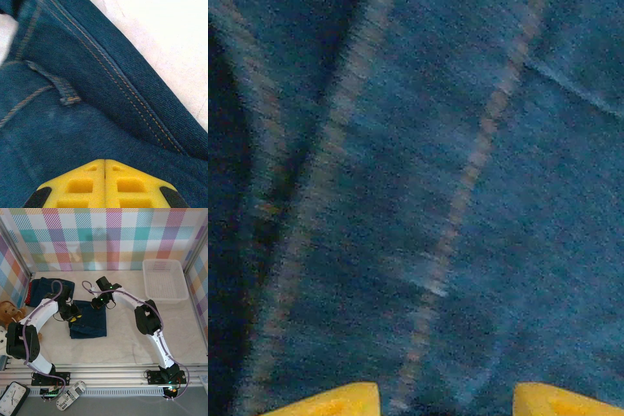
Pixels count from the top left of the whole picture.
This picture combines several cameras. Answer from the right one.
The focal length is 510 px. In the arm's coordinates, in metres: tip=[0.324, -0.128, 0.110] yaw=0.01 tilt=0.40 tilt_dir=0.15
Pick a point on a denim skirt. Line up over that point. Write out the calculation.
Denim skirt: pixel (528, 162)
Where the gripper would land: (371, 279)
Offset right in the image: about 0.050 m
Offset up in the image: about 0.025 m
Image right, in the arm's axes = (cos(yaw), sin(yaw)) = (cos(0.01), sin(0.01)) = (1.000, 0.010)
Image up, in the arm's axes = (-sin(yaw), cos(yaw)) = (-0.010, 1.000)
Move = offset right * image right + offset up * image up = 0.050 * (1.000, 0.010) + 0.025 * (-0.010, 1.000) = (0.050, 0.026) m
Target = tip + move = (0.324, -0.128) + (0.050, 0.026) = (0.374, -0.102) m
Length of the move = sqrt(0.050^2 + 0.026^2) = 0.056 m
Lined up before the move (within 0.02 m)? 0.056 >= 0.02, so no
